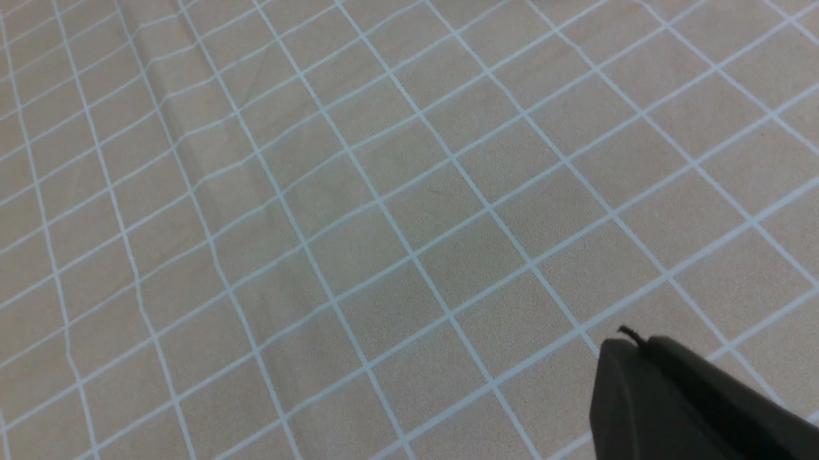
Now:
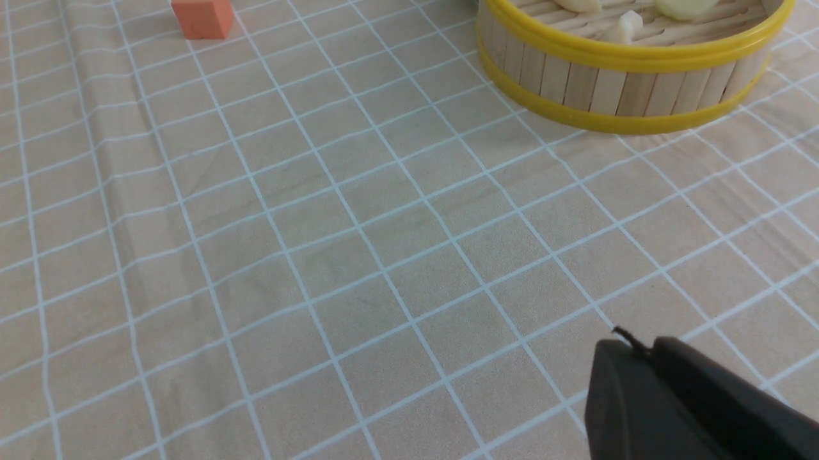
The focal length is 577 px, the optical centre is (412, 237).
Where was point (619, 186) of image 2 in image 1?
[715, 22]
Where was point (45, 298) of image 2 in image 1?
[126, 225]
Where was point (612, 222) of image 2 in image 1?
[709, 66]
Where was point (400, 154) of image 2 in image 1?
[455, 25]
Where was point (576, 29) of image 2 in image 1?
out of view
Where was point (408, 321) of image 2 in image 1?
[484, 207]
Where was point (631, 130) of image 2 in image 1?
out of view
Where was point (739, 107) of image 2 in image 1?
out of view
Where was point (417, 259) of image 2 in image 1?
[487, 140]
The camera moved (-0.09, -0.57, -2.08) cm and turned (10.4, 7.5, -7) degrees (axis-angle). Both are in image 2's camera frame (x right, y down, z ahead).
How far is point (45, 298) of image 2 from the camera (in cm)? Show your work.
In image 1: (126, 225)
Lens distortion: small
Without the rotation = (126, 225) rotated by (-10.4, -7.5, 7) degrees = (20, 291)
Parallax in x = 20 - 45 = -25 px
Pixels from centre = 20 - 412 = -392 px
Depth = (focal length * move right - pixels from centre * move ahead) / parallax = (577 * (-0.09) - (-392) * (-2.08)) / (-25) = (-51.93 - 815.36) / (-25) = -867.29 / (-25) = 34.7 cm
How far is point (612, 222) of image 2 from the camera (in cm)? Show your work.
In image 1: (709, 66)
Lens distortion: small
Without the rotation = (709, 66) rotated by (-10.4, -7.5, 7) degrees = (623, 211)
Parallax in x = 623 - 612 = 11 px
Pixels from centre = 623 - 412 = 211 px
Depth = (focal length * move right - pixels from centre * move ahead) / parallax = (577 * (-0.09) - 211 * (-2.08)) / 11 = (-51.93 - (-438.88)) / 11 = 386.95 / 11 = 35.2 cm
